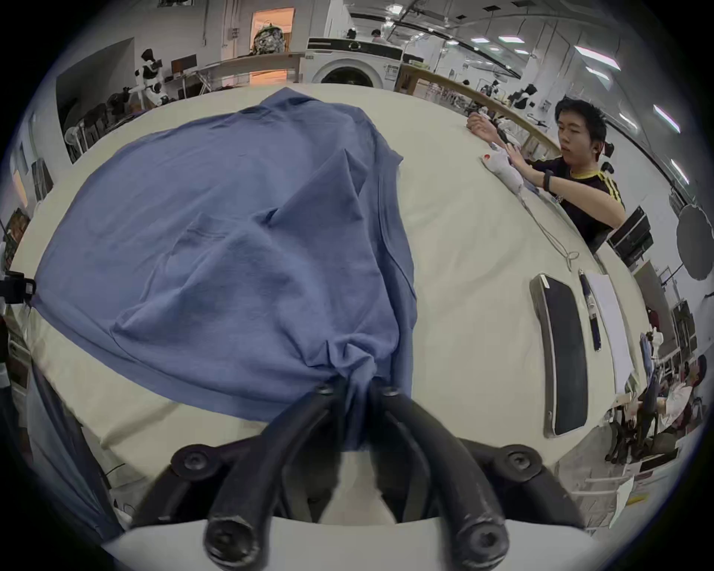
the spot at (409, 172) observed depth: 9.5 in
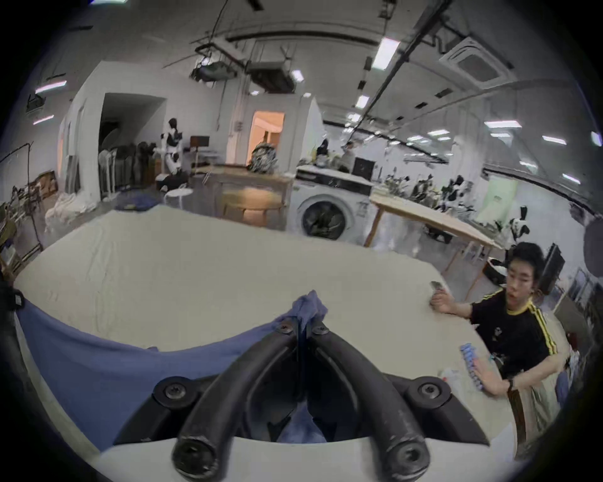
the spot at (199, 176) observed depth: 179.4 in
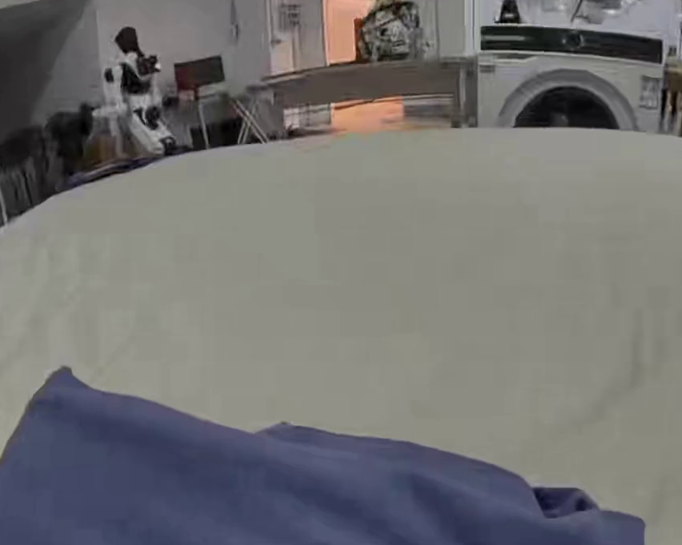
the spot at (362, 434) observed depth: 7.3 in
